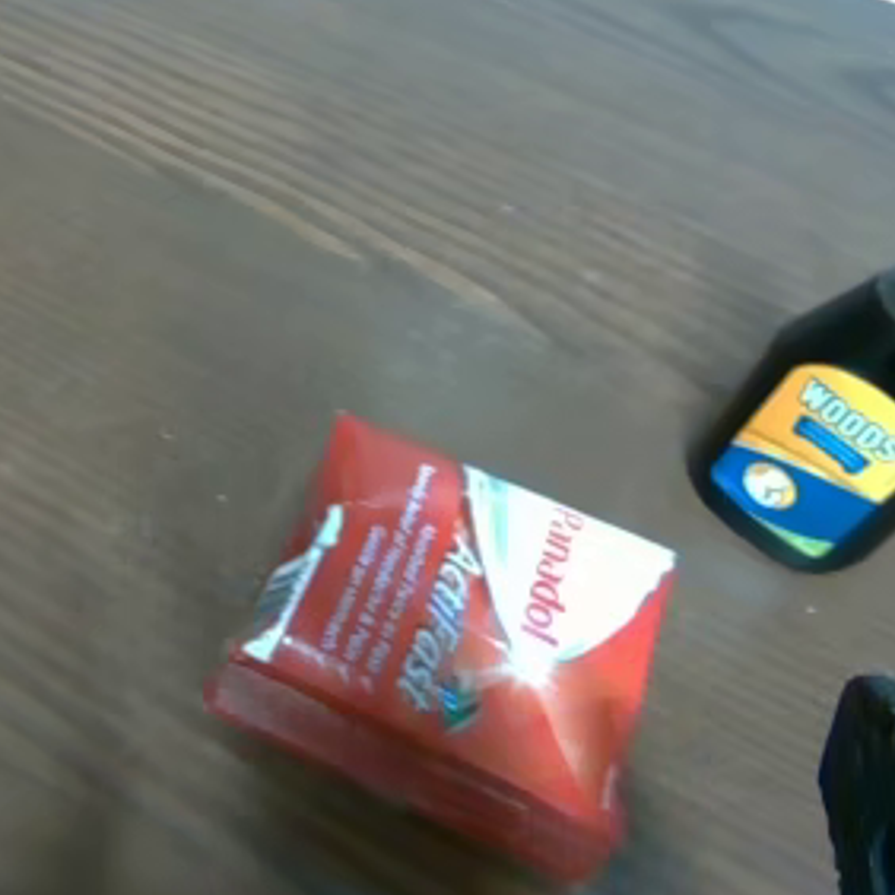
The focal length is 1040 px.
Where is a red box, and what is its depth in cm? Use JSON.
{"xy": [436, 668], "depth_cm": 20.4}
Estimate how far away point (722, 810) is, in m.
0.231
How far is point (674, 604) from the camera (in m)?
0.264
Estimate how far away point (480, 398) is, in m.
0.299
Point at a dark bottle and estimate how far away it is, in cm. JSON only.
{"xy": [852, 430], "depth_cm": 24.0}
